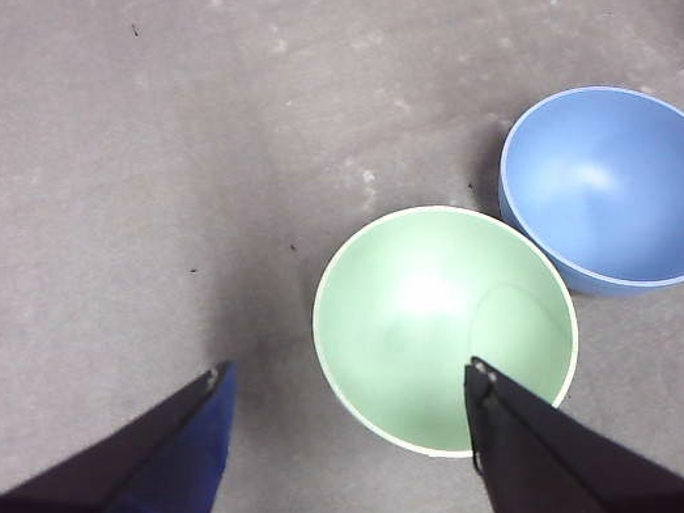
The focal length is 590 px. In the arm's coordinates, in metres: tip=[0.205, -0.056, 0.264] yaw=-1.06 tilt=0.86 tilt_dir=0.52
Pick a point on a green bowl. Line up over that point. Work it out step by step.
Green bowl: pixel (433, 287)
Going straight down, the gripper lands at: (358, 508)
Offset right in the picture: about 0.054 m
Offset up in the picture: about 0.137 m
Picture right, in the arm's axes = (cos(yaw), sin(yaw)) = (cos(-1.06), sin(-1.06)) = (0.489, -0.872)
Picture up, in the arm's axes = (-sin(yaw), cos(yaw)) = (0.872, 0.489)
Move = offset right * picture right + offset up * picture up = 0.054 * (0.489, -0.872) + 0.137 * (0.872, 0.489) = (0.146, 0.020) m
New position = tip + move = (0.205, -0.056) + (0.146, 0.020) = (0.351, -0.036) m
Length of the move = sqrt(0.146^2 + 0.020^2) = 0.147 m
Lined up before the move (within 0.02 m)? 0.147 >= 0.02, so no
